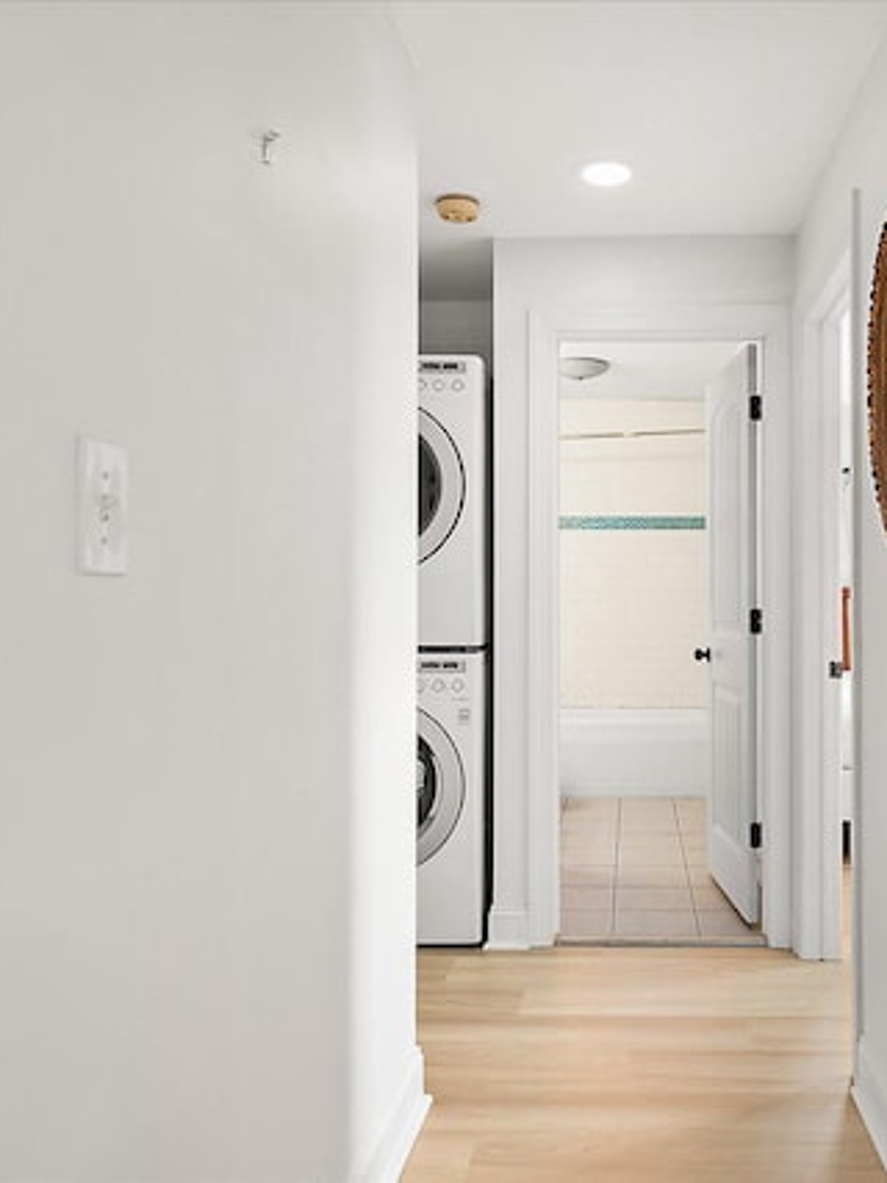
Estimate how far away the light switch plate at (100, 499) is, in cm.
108.4
